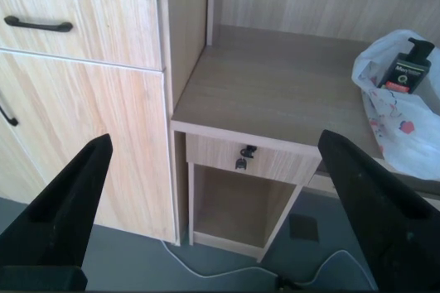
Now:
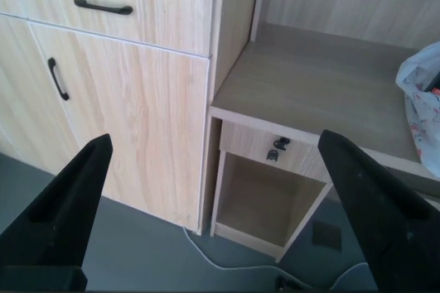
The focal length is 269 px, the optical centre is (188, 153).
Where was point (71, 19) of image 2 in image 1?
[5, 39]
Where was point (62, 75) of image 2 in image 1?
[6, 100]
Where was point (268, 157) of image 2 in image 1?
[237, 166]
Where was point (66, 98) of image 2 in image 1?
[15, 123]
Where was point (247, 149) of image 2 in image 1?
[215, 159]
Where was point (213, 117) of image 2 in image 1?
[175, 131]
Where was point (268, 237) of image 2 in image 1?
[247, 240]
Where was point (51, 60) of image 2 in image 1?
out of view
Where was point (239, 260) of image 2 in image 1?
[221, 265]
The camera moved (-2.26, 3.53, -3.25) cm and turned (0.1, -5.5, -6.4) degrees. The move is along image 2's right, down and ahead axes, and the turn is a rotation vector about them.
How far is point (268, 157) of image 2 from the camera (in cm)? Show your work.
Match in image 1: (237, 166)
Lens distortion: small
Corrected for the turn = (237, 166) rotated by (-0.1, 5.5, 6.4) degrees = (262, 174)
Parallax in y = 174 - 157 = 17 px
Pixels from centre = 174 - 153 = 21 px
Depth = (focal length · move down - pixels from centre · move ahead) / parallax = (269 · 3.53 - 21 · (-3.25)) / 17 = (949.57 - (-68.25)) / 17 = 1017.82 / 17 = 59.9 cm
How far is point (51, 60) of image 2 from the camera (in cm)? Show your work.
Match in image 1: out of view, so can't triangulate
Estimated depth ≈ 68.3 cm
